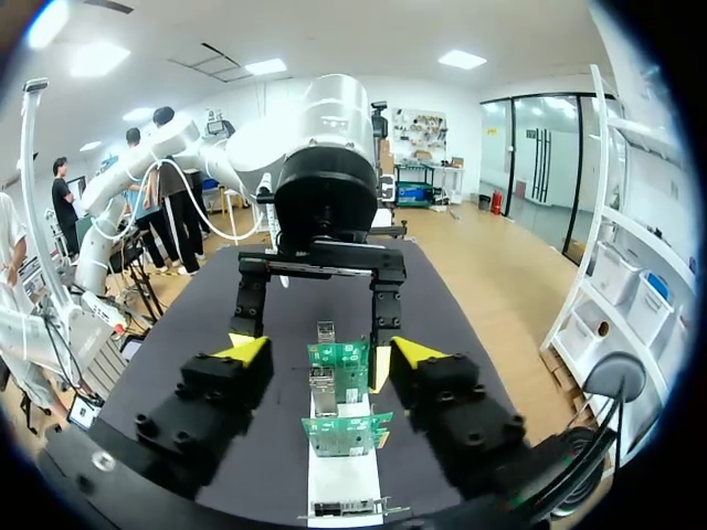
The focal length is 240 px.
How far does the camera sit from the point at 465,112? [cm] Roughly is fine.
328 cm
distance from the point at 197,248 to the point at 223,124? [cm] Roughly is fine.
252 cm
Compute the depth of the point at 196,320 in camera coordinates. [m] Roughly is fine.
0.43 m
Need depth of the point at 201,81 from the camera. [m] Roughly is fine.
2.50 m
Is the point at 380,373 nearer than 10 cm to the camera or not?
no
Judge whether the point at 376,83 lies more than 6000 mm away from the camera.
no
